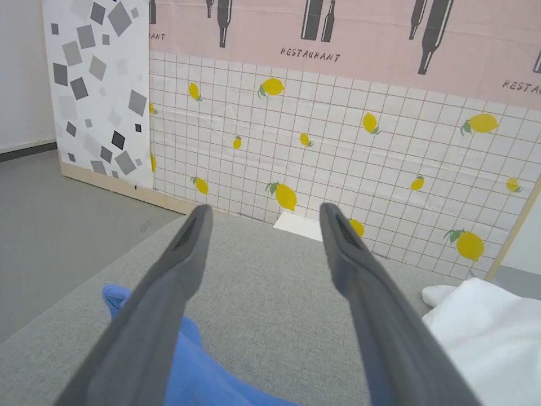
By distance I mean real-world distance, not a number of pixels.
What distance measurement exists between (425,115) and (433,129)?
0.150 feet

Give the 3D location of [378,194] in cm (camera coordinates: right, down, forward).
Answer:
(34.6, -3.0, 91.1)

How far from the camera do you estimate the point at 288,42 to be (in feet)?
2.673

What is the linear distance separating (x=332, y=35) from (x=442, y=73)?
315 millimetres

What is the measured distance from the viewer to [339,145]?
2.919ft

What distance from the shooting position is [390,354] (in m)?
0.073

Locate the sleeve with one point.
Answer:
(194, 366)

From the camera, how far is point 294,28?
79.6 centimetres

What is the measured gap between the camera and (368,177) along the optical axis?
0.902m

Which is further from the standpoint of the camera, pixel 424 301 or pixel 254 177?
pixel 254 177

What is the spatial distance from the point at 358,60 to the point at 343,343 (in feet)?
2.494

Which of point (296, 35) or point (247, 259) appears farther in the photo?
point (296, 35)

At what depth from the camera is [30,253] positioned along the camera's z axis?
2.889 feet

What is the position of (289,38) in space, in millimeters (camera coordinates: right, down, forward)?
(55, -492, 809)

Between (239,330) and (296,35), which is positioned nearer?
(239,330)

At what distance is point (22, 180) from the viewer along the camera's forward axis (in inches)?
50.93

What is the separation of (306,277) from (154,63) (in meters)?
0.966

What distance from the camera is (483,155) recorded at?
78.4 cm
